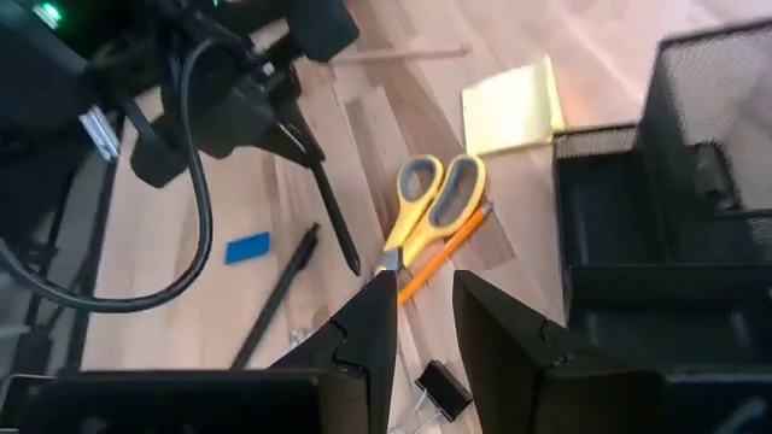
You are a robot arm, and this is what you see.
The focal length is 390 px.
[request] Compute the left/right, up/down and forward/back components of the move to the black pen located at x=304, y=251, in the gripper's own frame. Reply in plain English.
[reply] The gripper should go 3.4 in to the left, 3.4 in down and 7.9 in forward.
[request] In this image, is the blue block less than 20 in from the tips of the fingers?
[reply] Yes
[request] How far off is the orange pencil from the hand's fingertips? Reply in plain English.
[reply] 7.3 in from the fingertips.
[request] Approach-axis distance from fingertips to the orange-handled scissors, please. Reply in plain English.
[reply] 7.0 in from the fingertips.
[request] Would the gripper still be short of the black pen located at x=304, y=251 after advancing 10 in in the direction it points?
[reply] No
